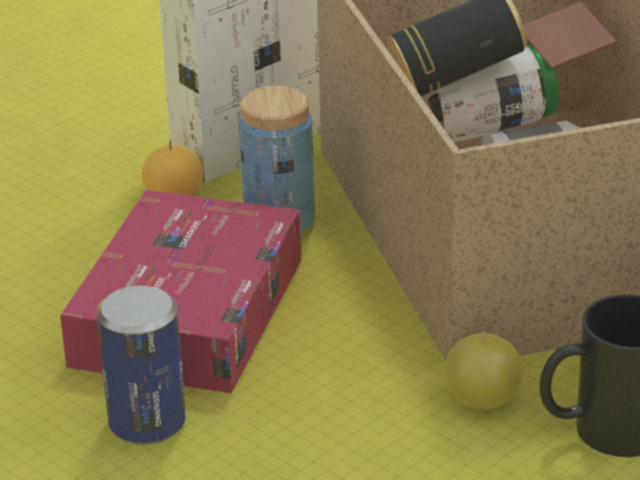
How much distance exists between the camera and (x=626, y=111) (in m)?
1.983

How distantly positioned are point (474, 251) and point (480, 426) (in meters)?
0.148

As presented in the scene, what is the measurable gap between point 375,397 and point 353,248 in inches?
9.31

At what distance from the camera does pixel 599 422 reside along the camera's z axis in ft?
5.232

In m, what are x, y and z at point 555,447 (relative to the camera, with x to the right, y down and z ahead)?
(0.196, 0.173, 1.617)

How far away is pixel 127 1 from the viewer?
2.347 meters

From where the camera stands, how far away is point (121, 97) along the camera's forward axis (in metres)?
2.144

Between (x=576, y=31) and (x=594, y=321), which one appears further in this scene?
(x=576, y=31)

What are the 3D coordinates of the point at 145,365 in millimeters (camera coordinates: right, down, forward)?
(-142, 102, 1583)

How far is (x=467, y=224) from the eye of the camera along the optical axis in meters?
1.632

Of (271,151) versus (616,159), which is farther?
(271,151)

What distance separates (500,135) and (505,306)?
0.290m

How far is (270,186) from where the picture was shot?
185.8 cm

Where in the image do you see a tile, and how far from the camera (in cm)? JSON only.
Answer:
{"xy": [567, 35], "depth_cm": 193.3}

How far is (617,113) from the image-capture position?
6.585ft

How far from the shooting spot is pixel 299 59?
2003mm

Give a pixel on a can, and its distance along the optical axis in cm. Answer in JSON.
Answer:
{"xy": [141, 364], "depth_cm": 158.2}

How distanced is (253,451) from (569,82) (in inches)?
25.62

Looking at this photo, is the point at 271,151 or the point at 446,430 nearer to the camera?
the point at 446,430
